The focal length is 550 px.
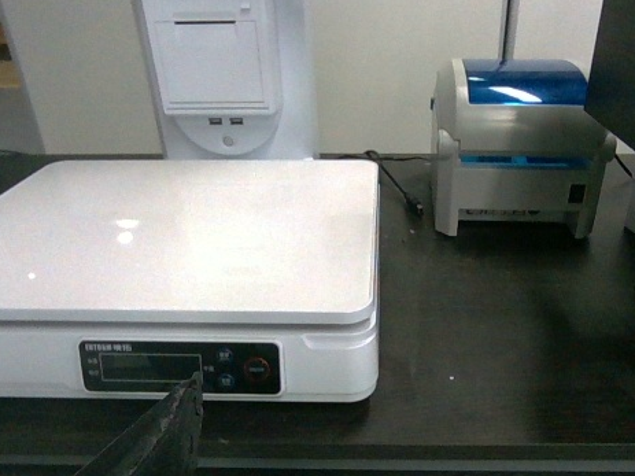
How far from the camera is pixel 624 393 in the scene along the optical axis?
1.236 ft

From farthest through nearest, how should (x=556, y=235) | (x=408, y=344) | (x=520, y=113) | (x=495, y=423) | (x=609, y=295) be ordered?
(x=556, y=235)
(x=520, y=113)
(x=609, y=295)
(x=408, y=344)
(x=495, y=423)

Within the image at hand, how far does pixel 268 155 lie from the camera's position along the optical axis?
2.222 ft

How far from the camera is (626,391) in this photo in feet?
1.236

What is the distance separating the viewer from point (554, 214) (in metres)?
0.592

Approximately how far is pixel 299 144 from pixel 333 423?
0.386 m

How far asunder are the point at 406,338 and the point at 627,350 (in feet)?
0.586

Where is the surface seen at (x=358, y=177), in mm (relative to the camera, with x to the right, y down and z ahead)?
(41, -59, 542)

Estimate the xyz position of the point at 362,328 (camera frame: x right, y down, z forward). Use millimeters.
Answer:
(29, 59, 354)

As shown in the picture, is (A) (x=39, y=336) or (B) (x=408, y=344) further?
(B) (x=408, y=344)

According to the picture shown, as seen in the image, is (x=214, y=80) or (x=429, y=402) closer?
(x=429, y=402)

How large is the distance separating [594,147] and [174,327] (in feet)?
1.440

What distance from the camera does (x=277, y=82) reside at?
2.003 ft

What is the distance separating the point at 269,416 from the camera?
380 mm

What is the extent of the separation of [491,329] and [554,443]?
0.418 ft

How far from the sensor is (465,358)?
424 mm

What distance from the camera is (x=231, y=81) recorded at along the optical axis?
0.604 meters

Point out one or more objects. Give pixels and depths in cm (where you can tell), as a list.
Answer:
- blue-topped label printer (520,140): 54.6 cm
- scale (154,238)
